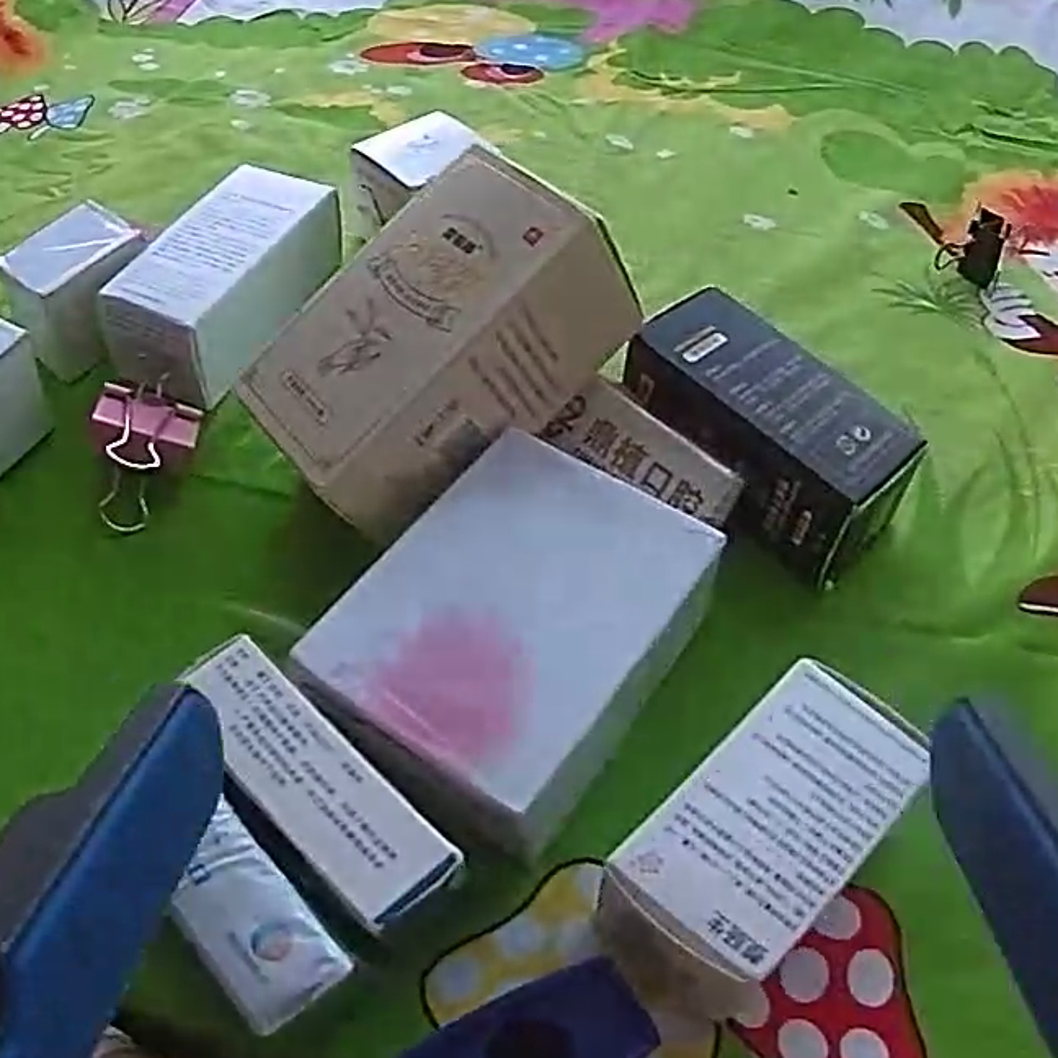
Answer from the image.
From the camera's viewpoint, on which side of the pink binder clip is the pink blot not located: left or right?
Answer:
Left
In the camera image, which one lacks the other on its right side: the pink binder clip or the pink blot?
Answer:
The pink blot
